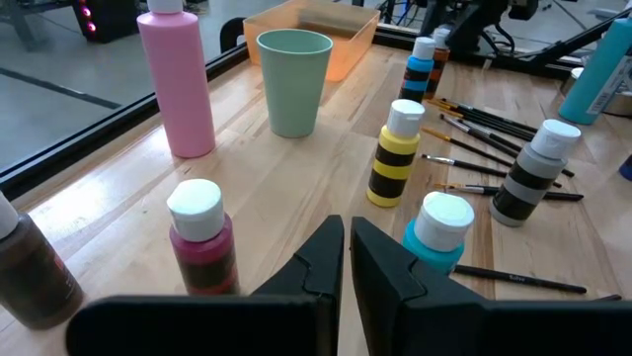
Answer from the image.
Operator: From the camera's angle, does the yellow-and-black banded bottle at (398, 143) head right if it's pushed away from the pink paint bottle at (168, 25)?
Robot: yes
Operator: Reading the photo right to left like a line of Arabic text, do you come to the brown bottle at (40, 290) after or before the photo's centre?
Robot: after
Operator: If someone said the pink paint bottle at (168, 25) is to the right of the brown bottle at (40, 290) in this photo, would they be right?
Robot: yes
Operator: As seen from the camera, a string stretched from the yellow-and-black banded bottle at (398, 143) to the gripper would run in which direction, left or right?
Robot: left
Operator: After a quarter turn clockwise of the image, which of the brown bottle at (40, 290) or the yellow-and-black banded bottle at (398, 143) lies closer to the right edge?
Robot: the yellow-and-black banded bottle
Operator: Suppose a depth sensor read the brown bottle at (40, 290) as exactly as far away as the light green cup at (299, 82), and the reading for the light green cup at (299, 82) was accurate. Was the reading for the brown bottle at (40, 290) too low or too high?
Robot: too high
